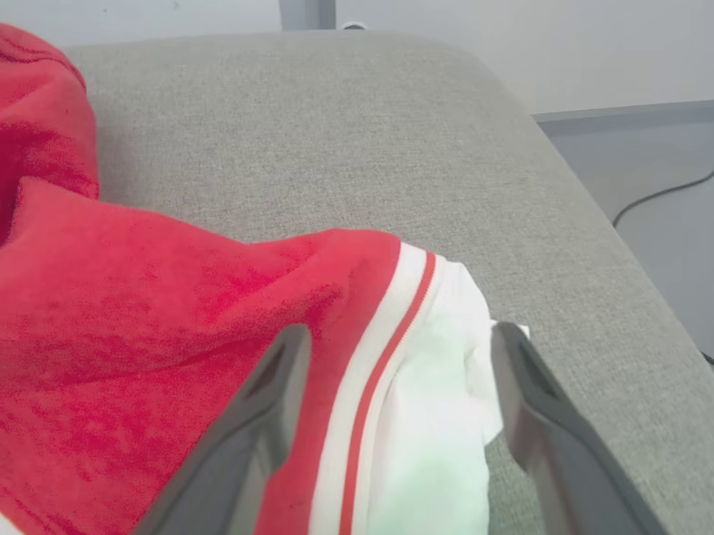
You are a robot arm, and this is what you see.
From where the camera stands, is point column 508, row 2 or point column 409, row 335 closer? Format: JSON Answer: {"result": "point column 409, row 335"}
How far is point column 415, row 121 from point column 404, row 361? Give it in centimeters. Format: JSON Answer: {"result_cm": 18.0}
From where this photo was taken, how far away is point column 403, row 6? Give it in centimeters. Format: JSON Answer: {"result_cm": 51.7}
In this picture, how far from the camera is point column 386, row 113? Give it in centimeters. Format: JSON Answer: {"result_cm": 28.1}
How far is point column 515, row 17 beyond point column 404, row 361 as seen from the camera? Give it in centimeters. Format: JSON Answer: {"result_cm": 42.2}
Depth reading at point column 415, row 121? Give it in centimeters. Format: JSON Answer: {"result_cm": 27.7}
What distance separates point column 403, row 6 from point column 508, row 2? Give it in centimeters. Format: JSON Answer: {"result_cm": 14.5}
